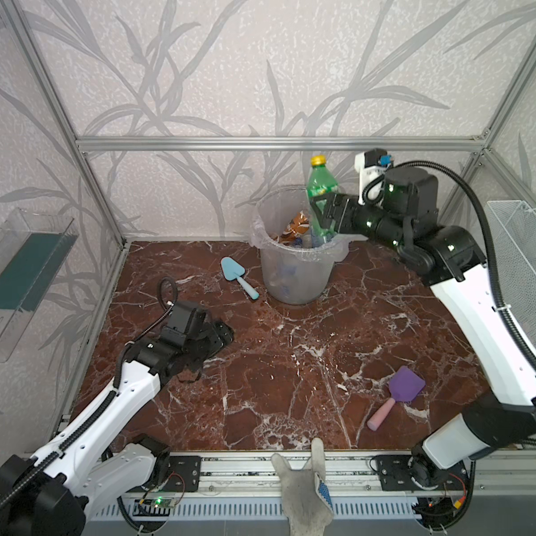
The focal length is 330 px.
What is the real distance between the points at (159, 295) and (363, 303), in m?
0.652
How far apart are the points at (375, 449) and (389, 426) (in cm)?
6.8
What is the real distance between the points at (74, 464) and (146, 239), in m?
0.950
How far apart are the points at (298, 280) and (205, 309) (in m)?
0.384
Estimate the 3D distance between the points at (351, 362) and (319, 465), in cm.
28.3
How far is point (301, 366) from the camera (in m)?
0.925
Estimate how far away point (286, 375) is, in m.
0.907
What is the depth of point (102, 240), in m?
1.181
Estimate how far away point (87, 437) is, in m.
0.436
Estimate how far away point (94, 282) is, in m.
1.113
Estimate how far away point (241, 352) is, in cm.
95.2
